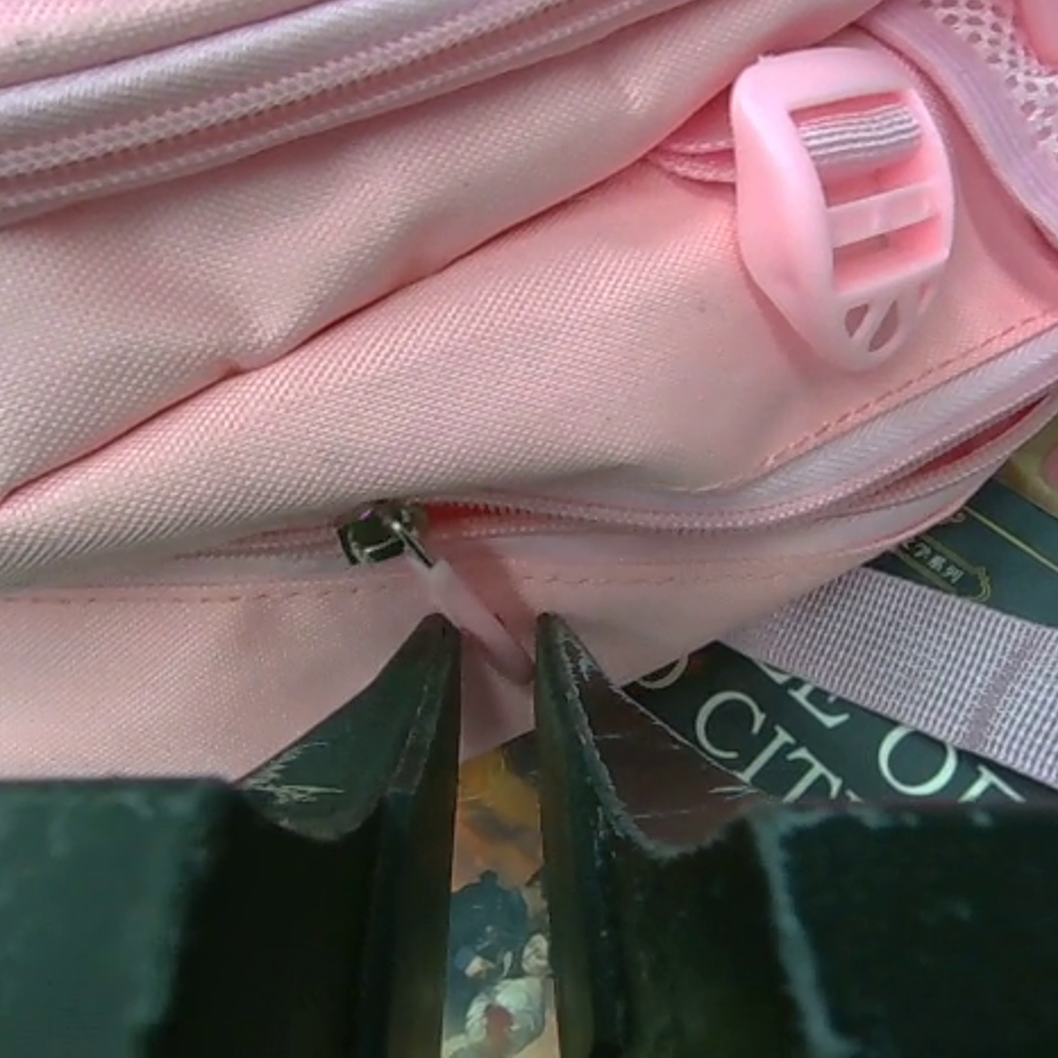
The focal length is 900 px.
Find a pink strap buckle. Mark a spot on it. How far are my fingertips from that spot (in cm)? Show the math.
Where the fingertips would meet: pixel (497, 635), depth ≈ 14.9 cm
Pink strap buckle: pixel (843, 173), depth ≈ 11.0 cm
Forward = object depth - fingertip depth = 11.0 - 14.9 = -3.9 cm
Right of the fingertips ≈ 4.3 cm
Down from the fingertips ≈ -6.2 cm
Straight-line distance = sqrt(forward^2 + right^2 + down^2) = sqrt((-3.9)^2 + 4.3^2 + (-6.2)^2) = 8.5 cm
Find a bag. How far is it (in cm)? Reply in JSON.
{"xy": [232, 321], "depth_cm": 9.8}
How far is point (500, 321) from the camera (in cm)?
10.6
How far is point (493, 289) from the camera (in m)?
0.107
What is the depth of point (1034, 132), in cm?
12.8
